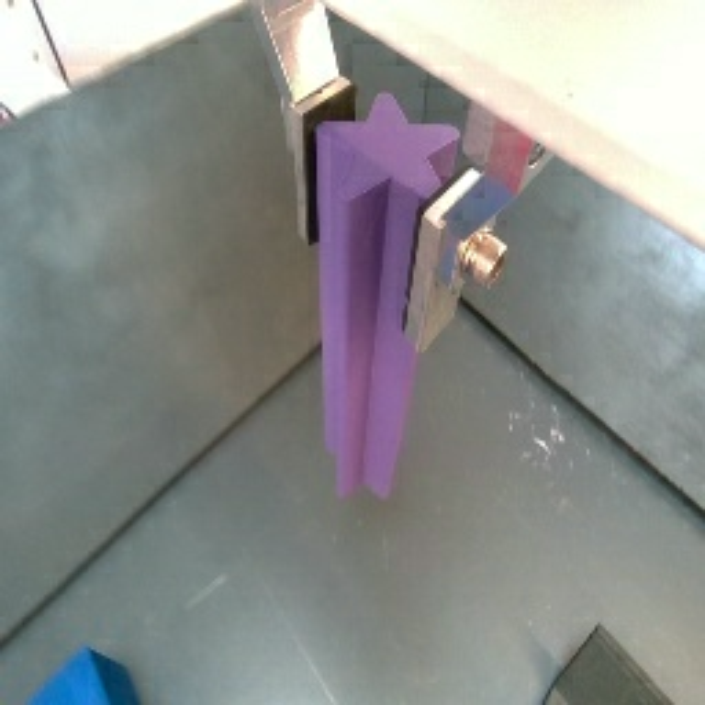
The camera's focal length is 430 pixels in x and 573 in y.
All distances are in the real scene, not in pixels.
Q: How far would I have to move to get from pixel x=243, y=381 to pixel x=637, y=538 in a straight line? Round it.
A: 30 centimeters
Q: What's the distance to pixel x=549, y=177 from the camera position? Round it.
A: 36 centimeters
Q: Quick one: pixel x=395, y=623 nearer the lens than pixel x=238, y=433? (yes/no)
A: Yes
